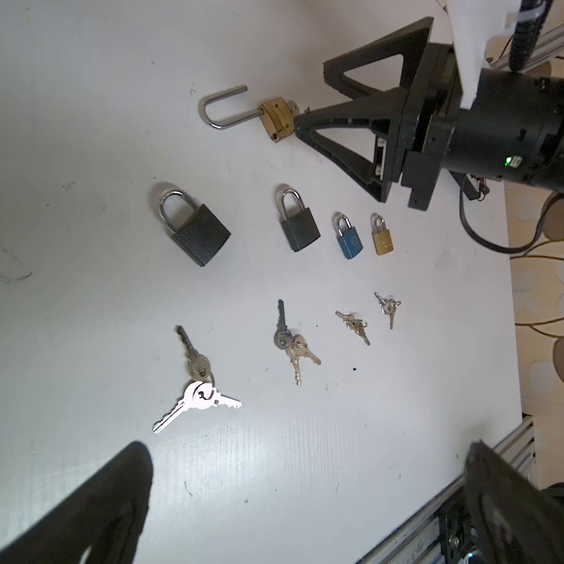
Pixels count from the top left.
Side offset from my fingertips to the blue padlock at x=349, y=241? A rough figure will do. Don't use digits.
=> two inches right
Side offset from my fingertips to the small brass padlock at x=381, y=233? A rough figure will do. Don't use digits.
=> three inches right
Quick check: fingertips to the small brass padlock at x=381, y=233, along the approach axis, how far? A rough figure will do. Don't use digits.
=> eleven inches
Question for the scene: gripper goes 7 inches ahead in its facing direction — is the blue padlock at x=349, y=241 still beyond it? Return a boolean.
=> true
